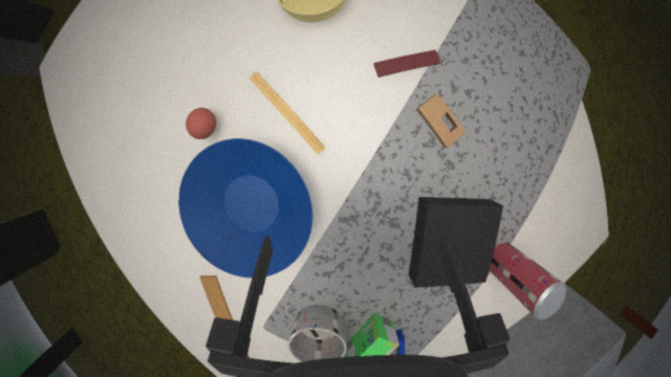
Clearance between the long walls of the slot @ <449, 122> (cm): 1.2
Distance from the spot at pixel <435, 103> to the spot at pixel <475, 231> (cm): 16.6
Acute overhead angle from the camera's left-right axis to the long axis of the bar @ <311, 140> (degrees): 49
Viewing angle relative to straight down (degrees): 11
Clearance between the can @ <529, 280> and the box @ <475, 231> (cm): 1.6
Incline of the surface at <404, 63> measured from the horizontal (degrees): 1
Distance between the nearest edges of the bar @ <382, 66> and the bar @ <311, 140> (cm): 10.4
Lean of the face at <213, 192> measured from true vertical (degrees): 50
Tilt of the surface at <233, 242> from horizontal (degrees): 40
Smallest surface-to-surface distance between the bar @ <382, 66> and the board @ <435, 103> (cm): 3.7
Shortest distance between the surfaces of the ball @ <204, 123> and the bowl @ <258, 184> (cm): 2.4
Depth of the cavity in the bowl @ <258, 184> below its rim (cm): 4.0
